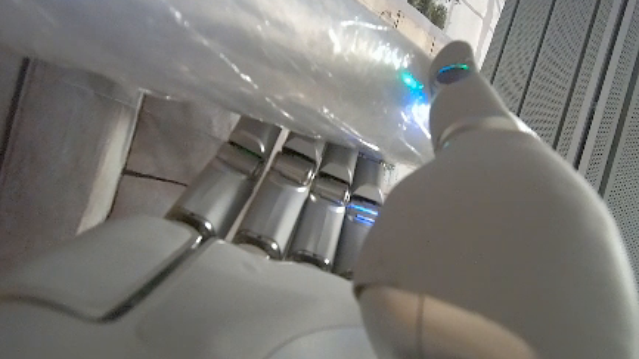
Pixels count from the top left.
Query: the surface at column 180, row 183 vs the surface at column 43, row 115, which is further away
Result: the surface at column 180, row 183
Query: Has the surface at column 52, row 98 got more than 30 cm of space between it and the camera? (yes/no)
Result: yes
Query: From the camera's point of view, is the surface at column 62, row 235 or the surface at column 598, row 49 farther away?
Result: the surface at column 598, row 49
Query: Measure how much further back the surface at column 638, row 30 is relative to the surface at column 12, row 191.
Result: approx. 68.0 cm
